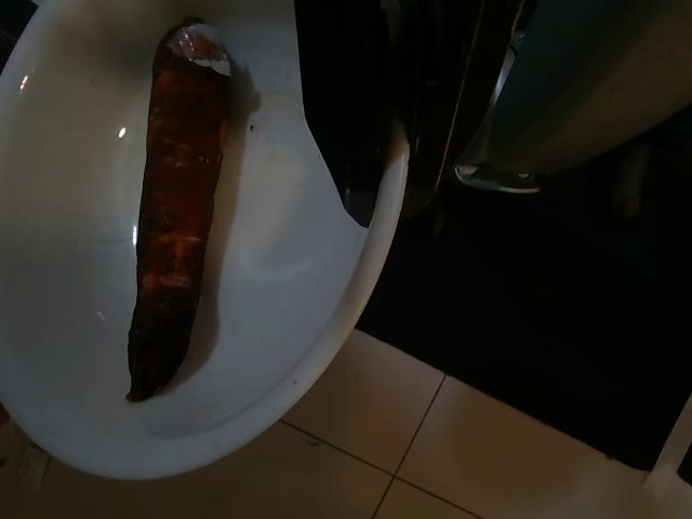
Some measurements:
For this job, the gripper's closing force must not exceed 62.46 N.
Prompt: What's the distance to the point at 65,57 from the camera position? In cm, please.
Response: 15.7 cm

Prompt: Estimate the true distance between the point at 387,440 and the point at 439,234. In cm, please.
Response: 33.9 cm

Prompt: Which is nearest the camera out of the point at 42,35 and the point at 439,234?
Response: the point at 42,35

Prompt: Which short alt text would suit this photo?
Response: A long brown root in a shiny white basin above a tiled floor.

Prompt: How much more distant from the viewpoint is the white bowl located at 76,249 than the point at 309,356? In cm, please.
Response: 7.1 cm

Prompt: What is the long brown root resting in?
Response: A white basin

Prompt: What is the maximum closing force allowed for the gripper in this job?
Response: The maximum closing force allowed is 62.46 N.

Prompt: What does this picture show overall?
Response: A long brown root with a pale broken end lies in a glossy white basin, with a black gripper part at the top and a tiled floor below.

